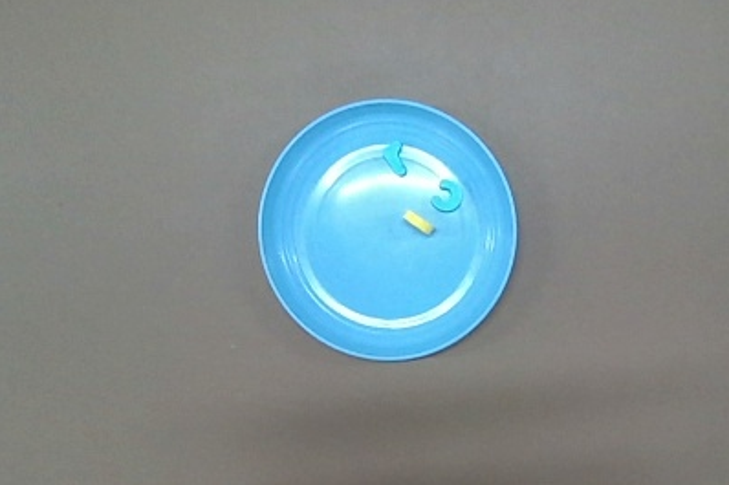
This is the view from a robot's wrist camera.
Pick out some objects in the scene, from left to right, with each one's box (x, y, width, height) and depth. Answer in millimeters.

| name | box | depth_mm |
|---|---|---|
| blue plate | [258, 101, 259, 260] | 559 |
| teal plastic piece | [430, 179, 33, 33] | 553 |

